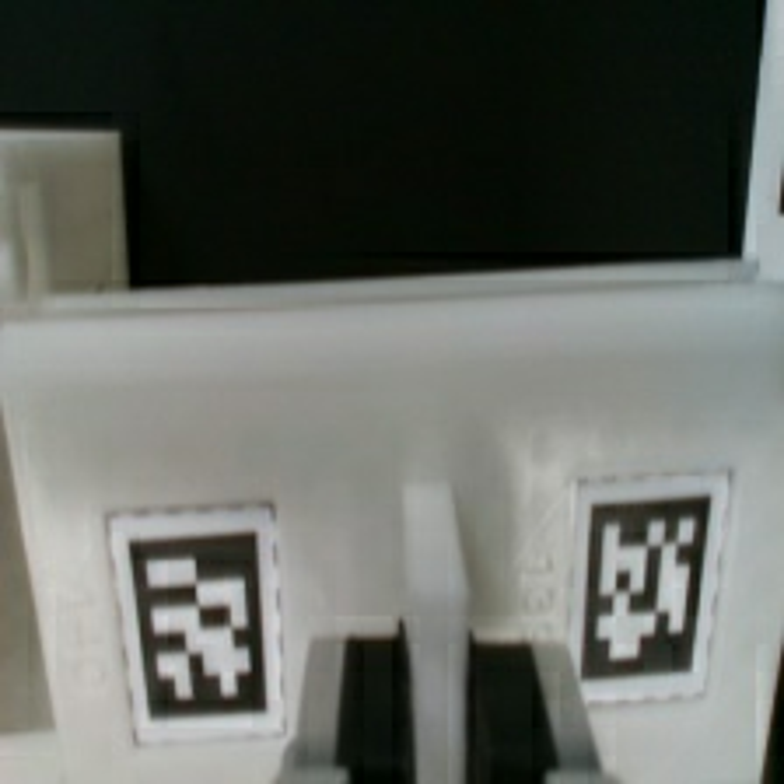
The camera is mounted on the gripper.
Operator: depth of the black-and-white tag marker located at x=201, y=603
Options: 6.9 inches | 4.6 inches
Robot: 4.6 inches
Operator: Can you estimate how wide the black-and-white tag marker located at x=201, y=603 actually is?
Options: 2.1 inches | 1.3 inches | 0.8 inches
Robot: 1.3 inches
